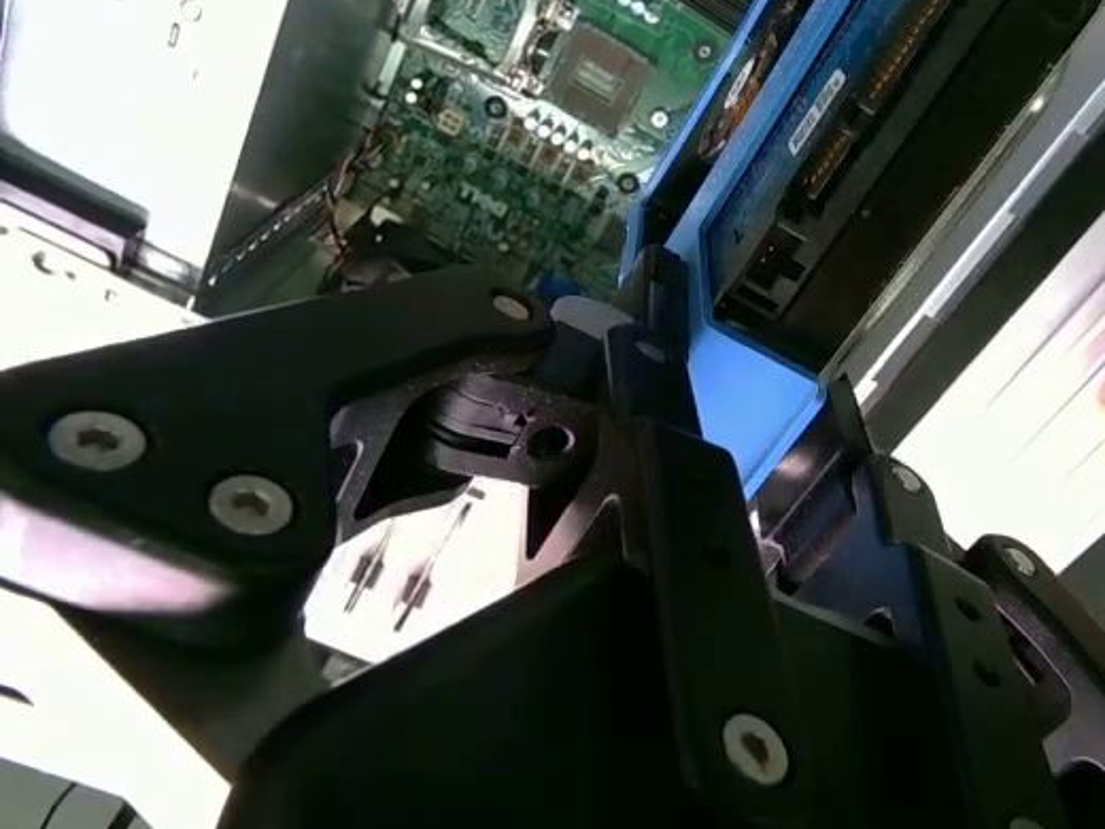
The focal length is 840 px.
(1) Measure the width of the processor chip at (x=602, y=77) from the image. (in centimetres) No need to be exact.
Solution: 4
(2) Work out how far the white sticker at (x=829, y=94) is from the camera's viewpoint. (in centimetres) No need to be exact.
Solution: 14
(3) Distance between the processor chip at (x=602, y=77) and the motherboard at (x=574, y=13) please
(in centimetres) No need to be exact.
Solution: 3
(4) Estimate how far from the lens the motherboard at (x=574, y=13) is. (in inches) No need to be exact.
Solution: 16
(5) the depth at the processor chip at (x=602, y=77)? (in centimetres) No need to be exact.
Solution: 41
